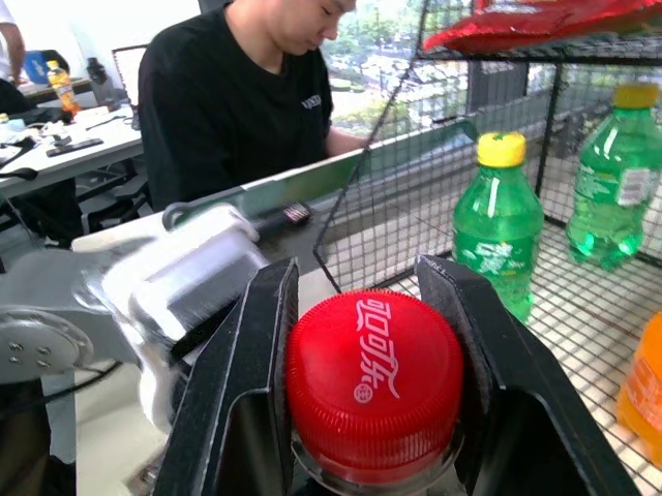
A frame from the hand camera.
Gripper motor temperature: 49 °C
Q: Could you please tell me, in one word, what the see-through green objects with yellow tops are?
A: Bottles
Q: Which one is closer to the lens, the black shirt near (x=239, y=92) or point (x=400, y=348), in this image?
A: point (x=400, y=348)
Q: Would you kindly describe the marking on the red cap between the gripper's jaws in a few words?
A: White Chinese characters
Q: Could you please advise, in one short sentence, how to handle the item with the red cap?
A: Hold it firmly and upright, without squeezing hard enough to crush it.
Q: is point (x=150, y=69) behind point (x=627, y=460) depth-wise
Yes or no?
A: Yes
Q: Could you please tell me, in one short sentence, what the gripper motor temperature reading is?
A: The gripper motor temperature is 49 °C.
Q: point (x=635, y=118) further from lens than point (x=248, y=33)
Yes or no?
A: No
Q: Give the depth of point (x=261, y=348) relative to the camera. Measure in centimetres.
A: 6.5
